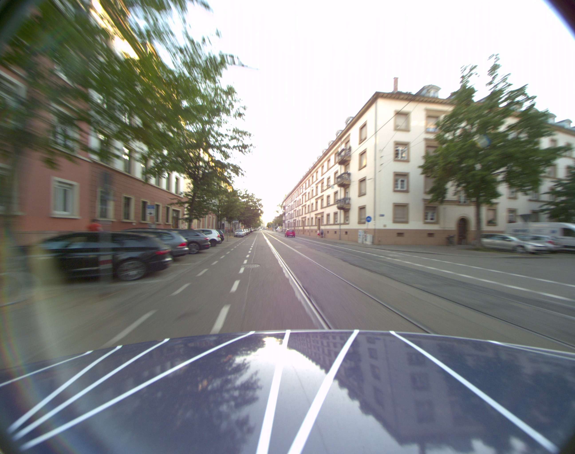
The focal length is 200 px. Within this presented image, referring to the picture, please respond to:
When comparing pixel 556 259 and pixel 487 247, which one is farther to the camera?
pixel 487 247

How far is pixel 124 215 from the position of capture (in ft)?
48.3

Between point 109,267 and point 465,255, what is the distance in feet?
61.6

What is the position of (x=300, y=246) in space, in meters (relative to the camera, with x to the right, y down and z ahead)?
(1.02, 1.55, 18.11)

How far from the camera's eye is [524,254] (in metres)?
14.1

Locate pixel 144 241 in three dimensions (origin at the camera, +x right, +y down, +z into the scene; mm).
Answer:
(-4583, 375, 6422)

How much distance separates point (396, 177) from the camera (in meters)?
20.7

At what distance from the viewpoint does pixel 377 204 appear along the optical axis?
66.4ft

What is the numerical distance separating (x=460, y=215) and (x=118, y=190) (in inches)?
1217

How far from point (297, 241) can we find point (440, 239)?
599 inches

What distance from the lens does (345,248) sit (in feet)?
57.7

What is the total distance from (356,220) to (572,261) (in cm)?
1562

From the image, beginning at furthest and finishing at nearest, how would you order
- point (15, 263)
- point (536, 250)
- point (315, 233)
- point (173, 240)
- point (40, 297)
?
1. point (315, 233)
2. point (536, 250)
3. point (173, 240)
4. point (40, 297)
5. point (15, 263)

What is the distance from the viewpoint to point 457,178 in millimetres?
17514

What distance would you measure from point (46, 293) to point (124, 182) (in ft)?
39.1

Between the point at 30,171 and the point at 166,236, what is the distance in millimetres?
6123

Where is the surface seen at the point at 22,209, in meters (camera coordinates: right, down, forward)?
(-10.88, -0.82, 8.24)

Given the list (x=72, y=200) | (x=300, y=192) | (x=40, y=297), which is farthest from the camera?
(x=300, y=192)

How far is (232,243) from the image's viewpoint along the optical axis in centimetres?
2150

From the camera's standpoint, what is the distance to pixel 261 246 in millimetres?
18048

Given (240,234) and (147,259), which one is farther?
(240,234)

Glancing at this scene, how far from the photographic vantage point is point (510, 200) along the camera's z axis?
23.3m
